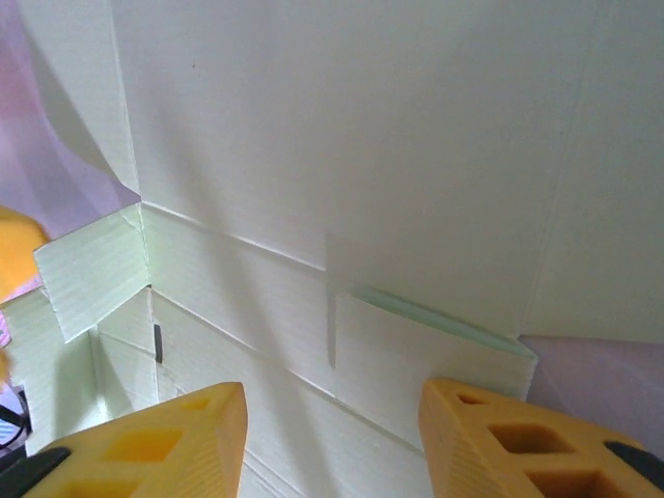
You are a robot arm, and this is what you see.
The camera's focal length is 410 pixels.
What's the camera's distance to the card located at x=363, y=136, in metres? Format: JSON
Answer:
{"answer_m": 0.09}
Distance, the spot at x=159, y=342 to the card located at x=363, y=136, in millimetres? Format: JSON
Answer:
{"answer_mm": 148}
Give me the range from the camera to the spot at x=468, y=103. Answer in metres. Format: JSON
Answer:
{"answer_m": 0.07}
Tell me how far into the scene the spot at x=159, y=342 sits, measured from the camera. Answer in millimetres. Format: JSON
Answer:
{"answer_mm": 188}
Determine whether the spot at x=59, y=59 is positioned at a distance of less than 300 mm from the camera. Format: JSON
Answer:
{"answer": true}
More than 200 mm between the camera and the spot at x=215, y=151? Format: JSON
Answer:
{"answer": false}
